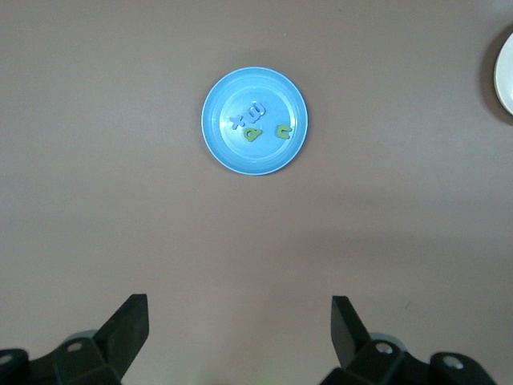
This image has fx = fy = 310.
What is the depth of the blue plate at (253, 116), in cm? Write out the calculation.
Real size ≈ 19.8 cm
Edge pixels: (254, 67), (254, 174)
Apparent size = 174 - 67 = 107 px
Depth = focal length × real size / apparent size = 310 × 19.8 / 107 = 57.4 cm
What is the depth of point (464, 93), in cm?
58.9
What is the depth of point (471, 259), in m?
0.633
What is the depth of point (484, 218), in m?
0.622
